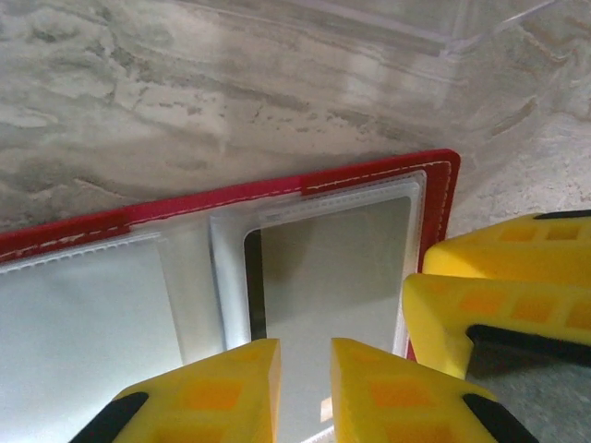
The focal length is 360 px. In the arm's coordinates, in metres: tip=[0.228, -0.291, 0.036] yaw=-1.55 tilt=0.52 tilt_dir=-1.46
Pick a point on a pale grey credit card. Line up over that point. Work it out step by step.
Pale grey credit card: at (331, 277)
Where the gripper would land: (279, 325)
Gap right in the picture ≈ 0.018 m
Gap up in the picture ≈ 0.011 m
Picture right, in the arm's axes = (cos(yaw), sin(yaw)) = (cos(-1.55), sin(-1.55)) = (0.021, -1.000)
Picture up, in the arm's axes = (-sin(yaw), cos(yaw)) = (1.000, 0.021)
Move = gap right × picture right + gap up × picture up = 0.018 × (0.021, -1.000) + 0.011 × (1.000, 0.021) = (0.011, -0.018) m
Goal = tip + move = (0.228, -0.291) + (0.011, -0.018) = (0.239, -0.309) m
Length of the move = √(0.011² + (-0.018)²) = 0.021 m
Lined up before moving (within 0.02 m)? 0.021 ≥ 0.02, so no
